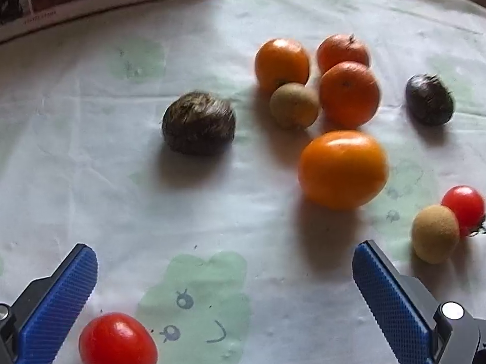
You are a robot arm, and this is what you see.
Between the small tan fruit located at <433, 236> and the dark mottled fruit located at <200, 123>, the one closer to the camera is the small tan fruit.
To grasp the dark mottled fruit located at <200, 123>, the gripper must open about 0.038 metres.
